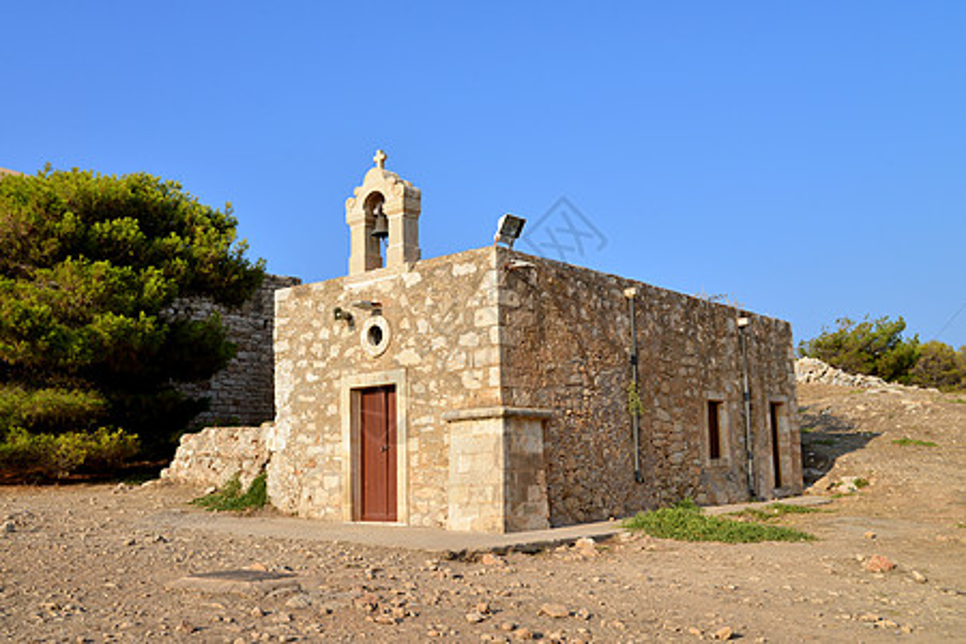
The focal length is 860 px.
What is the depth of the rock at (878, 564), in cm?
769.9
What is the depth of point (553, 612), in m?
5.559
